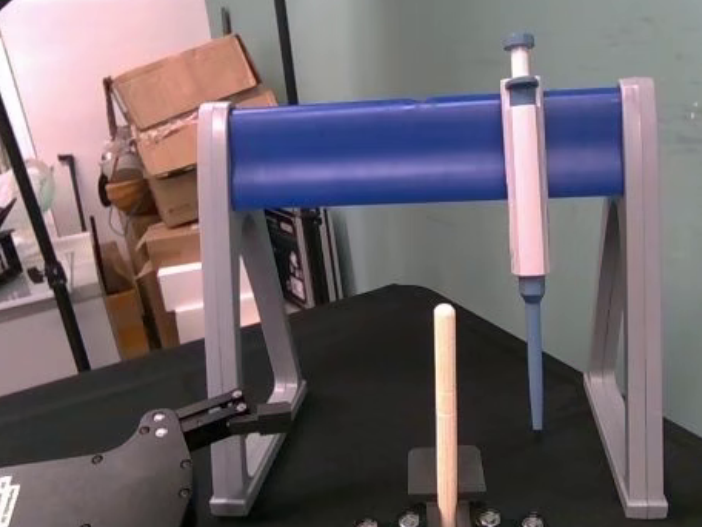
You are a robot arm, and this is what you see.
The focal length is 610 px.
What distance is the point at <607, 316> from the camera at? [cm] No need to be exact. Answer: About 47 cm.
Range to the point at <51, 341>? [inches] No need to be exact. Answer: About 44 in.
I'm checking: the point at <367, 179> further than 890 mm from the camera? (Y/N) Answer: N.
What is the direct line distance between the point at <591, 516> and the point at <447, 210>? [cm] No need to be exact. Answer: About 85 cm.
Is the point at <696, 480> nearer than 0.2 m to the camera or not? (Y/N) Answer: N.
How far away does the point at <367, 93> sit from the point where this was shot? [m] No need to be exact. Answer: About 1.38 m.
